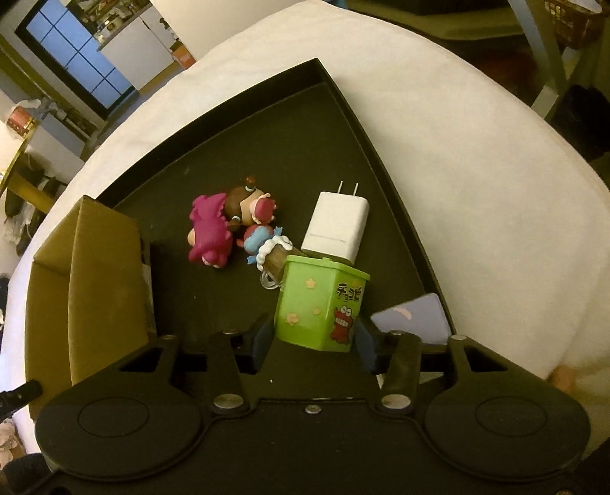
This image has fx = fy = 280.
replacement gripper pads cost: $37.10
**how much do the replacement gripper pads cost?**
$37.10

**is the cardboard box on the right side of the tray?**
No, it's on the left side.

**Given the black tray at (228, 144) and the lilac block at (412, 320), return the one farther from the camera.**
the black tray

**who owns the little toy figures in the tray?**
Can't tell from the photo

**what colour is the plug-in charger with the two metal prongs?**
White

